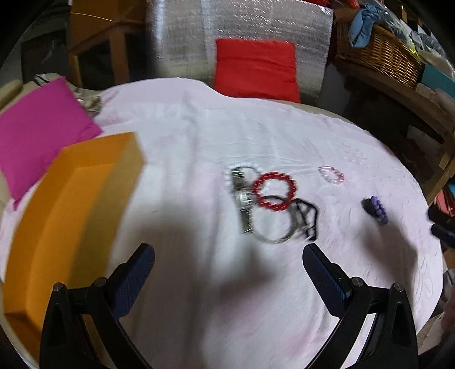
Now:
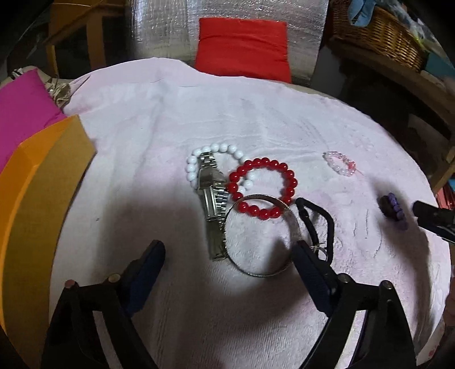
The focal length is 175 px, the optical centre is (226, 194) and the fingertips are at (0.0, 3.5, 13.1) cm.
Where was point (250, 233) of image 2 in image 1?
[267, 218]
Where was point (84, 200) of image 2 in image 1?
[142, 197]
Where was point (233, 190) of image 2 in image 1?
[256, 192]
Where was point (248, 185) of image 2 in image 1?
[265, 189]
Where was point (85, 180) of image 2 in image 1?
[141, 183]
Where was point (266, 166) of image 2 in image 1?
[277, 177]
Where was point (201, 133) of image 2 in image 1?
[230, 152]
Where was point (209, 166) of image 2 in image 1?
[240, 177]
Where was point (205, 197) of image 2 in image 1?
[238, 196]
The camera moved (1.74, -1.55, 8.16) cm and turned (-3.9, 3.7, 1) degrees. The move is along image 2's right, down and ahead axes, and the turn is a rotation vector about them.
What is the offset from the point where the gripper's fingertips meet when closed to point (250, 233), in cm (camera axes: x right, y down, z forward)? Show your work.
In image 1: (267, 218)
Lens distortion: small
Corrected for the turn = (267, 218) rotated by (3.9, -3.7, -1) degrees = (255, 205)
Disparity in y = 205 - 233 = -28 px
Pixels from centre = 205 - 194 = 11 px
Depth = (focal length * move down - pixels from centre * move ahead) / disparity = (175 * (-1.55) - 11 * 8.16) / (-28) = (-271.25 - 89.76) / (-28) = -361.01 / (-28) = 12.9 cm
Right of the camera = (x - centre x) * depth / focal length = (250 - 226) * 12.9 / 175 = 1.8 cm
Down from the camera = (y - centre y) * depth / focal length = (233 - 194) * 12.9 / 175 = 2.9 cm
From the fingertips = (right, down, depth) - fingertips = (1.8, 2.9, 12.9) - (0.0, 3.5, 13.1) = (1.8, -0.6, -0.2) cm
Would the fingertips close on that exact spot? yes
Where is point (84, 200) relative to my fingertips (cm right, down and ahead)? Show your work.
In image 1: (142, 197)
Lens distortion: too large to triangulate
Estimated depth ~ 14.4 cm
Right of the camera ~ -15.6 cm
Down from the camera ~ 0.6 cm
From the fingertips = (right, down, depth) - fingertips = (-15.6, 0.6, 14.4) - (0.0, 3.5, 13.1) = (-15.6, -2.9, 1.3) cm
Would the fingertips close on that exact spot? no
